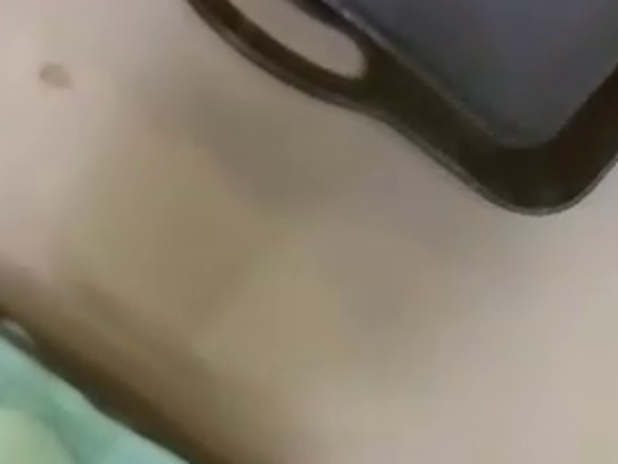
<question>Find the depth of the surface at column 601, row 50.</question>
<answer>13.2 inches</answer>
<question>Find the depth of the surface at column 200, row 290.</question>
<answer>14.3 inches</answer>
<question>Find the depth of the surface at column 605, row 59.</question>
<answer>13.3 inches</answer>
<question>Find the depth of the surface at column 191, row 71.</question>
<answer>12.9 inches</answer>
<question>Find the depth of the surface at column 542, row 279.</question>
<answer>14.9 inches</answer>
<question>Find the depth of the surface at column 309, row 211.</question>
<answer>14.0 inches</answer>
